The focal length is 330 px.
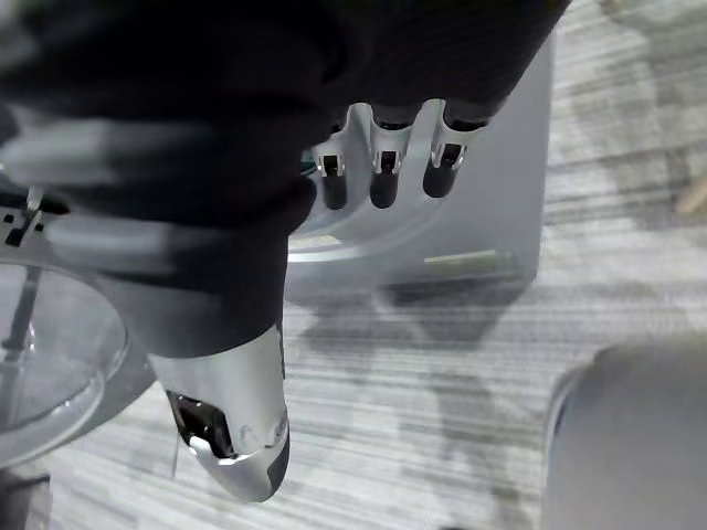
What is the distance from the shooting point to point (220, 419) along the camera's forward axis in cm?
8.3

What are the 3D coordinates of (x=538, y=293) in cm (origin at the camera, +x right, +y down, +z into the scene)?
(30.5, 2.3, 52.7)

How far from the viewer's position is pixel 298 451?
659 millimetres

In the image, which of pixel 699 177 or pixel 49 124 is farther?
pixel 699 177

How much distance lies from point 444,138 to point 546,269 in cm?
49.4

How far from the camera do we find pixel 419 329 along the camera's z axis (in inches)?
23.75

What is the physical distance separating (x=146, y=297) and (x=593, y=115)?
0.723 metres

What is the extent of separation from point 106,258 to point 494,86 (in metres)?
0.084

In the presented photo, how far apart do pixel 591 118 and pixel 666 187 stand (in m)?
0.163

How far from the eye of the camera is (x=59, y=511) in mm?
992

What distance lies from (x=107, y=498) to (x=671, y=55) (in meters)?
1.544

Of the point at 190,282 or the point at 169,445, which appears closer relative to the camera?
the point at 190,282

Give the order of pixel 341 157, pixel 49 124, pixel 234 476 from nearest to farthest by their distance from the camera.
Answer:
pixel 49 124 → pixel 234 476 → pixel 341 157

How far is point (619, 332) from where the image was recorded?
0.468 m

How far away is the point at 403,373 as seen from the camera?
1.962ft

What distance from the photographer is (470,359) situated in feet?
1.810

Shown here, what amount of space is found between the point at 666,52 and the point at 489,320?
51.0 cm

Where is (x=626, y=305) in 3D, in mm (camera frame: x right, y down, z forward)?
(399, 38, 471)

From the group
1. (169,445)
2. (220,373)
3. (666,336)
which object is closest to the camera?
(220,373)

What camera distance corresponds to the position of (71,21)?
3.6 centimetres

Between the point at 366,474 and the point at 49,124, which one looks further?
the point at 366,474

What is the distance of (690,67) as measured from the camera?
0.493 meters

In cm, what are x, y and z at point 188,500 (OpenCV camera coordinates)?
(-35.6, 50.6, 76.1)
